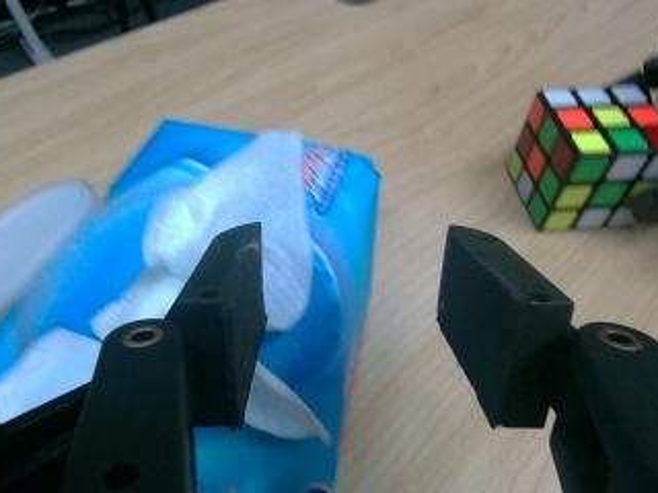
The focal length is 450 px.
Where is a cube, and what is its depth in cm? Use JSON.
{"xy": [601, 146], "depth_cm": 21.1}
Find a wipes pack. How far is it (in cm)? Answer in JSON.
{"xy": [132, 272], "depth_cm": 15.7}
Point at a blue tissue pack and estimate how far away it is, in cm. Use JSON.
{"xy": [253, 463], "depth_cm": 13.4}
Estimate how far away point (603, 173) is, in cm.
21.8
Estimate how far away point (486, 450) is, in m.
0.182
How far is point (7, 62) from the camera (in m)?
1.525
